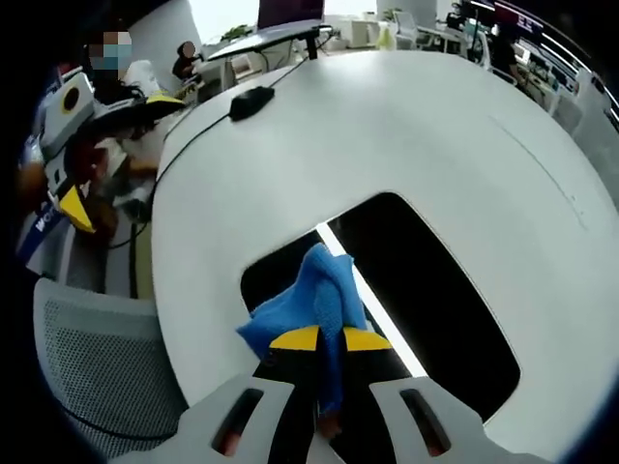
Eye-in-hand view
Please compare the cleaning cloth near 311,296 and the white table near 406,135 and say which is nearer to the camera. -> the cleaning cloth
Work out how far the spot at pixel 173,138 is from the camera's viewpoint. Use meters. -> around 0.32 meters
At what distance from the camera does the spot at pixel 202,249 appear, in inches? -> around 7 inches
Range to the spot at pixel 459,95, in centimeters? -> around 27 centimeters
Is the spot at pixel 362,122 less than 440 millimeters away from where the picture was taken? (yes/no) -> yes
